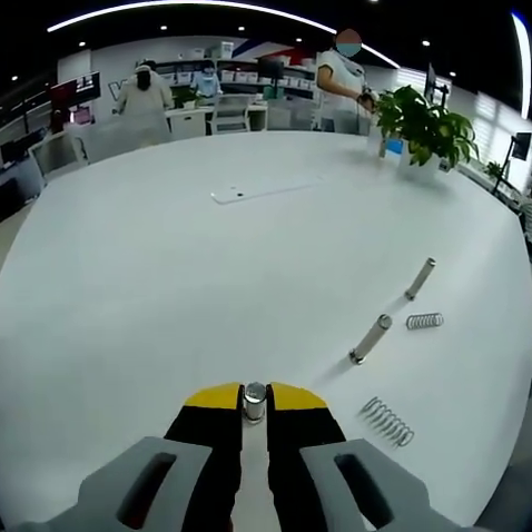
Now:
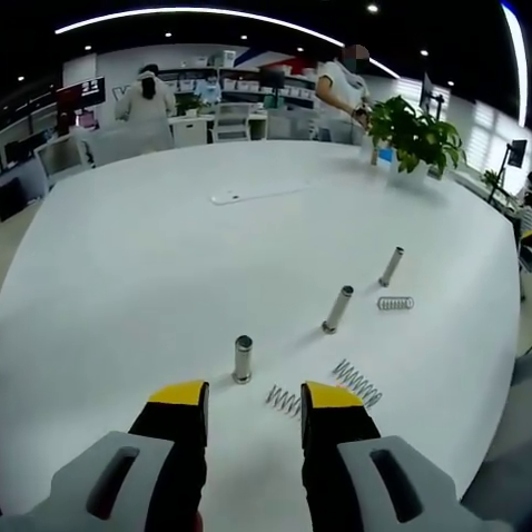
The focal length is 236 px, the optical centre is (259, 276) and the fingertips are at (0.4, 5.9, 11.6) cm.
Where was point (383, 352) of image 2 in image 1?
[413, 382]
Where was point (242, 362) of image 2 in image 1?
[251, 408]
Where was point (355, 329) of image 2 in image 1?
[384, 357]
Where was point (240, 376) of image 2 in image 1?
[252, 417]
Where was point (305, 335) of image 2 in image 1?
[330, 366]
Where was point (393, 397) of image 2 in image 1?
[423, 434]
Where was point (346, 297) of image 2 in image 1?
[382, 329]
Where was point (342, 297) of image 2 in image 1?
[377, 329]
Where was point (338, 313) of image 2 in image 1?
[371, 345]
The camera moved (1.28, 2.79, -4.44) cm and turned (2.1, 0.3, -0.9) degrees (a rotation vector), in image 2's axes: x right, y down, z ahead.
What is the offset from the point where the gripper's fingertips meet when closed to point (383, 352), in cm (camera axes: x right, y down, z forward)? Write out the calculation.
Same point in image 1: (413, 382)
Lens distortion: too large to triangulate
Depth by eye ≈ 21.4 cm
Right of the camera ≈ 13.1 cm
Down from the camera ≈ 8.0 cm
From the fingertips = (right, down, depth) − fingertips = (13.1, 8.0, 21.4) − (0.4, 5.9, 11.6) = (12.7, 2.1, 9.8) cm
If I closed now, would that point be between the fingertips? no
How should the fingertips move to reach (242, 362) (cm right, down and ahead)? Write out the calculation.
Same point in image 1: (251, 408)
Lens distortion: too large to triangulate
Depth by eye ≈ 16.2 cm
Right of the camera ≈ -1.2 cm
Down from the camera ≈ 6.2 cm
From the fingertips = (right, down, depth) − fingertips = (-1.2, 6.2, 16.2) − (0.4, 5.9, 11.6) = (-1.6, 0.3, 4.6) cm
If I closed now, would that point be between the fingertips? no
